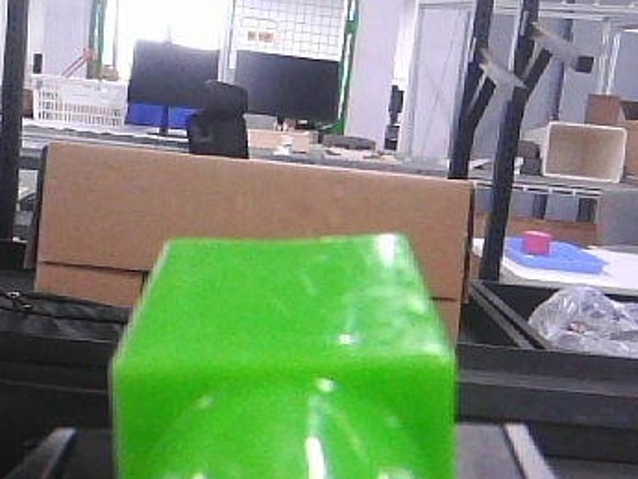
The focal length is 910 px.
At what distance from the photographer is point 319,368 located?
0.09 m

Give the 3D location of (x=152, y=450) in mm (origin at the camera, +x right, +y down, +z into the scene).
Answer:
(-16, 20, 86)

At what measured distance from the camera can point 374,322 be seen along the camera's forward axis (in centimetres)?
9.2

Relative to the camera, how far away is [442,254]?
0.98m

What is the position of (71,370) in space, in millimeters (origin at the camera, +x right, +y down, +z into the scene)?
(-215, 114, 789)

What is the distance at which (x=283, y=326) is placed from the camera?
9.1 centimetres

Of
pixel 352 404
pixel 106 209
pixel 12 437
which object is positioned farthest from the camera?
pixel 106 209

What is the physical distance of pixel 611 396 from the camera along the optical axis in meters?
1.00

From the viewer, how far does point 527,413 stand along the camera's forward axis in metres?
0.99

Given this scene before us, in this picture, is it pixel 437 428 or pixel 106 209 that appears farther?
pixel 106 209

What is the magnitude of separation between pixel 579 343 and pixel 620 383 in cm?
45.7

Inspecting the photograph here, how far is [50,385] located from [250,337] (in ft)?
2.41

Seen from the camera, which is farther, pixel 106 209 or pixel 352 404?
pixel 106 209

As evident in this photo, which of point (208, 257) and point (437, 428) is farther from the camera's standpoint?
point (208, 257)

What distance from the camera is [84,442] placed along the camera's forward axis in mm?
107

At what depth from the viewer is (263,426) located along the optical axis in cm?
8.1

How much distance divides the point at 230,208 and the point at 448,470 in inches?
34.09

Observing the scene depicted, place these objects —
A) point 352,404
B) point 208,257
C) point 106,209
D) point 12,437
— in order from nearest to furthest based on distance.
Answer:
point 352,404
point 208,257
point 12,437
point 106,209

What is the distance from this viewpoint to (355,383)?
0.09m

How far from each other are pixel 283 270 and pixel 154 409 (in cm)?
2.4

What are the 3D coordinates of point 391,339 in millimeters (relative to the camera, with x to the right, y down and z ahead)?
(7, 10, 89)

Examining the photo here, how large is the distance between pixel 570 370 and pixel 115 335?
66.6cm

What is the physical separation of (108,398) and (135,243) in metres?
0.20
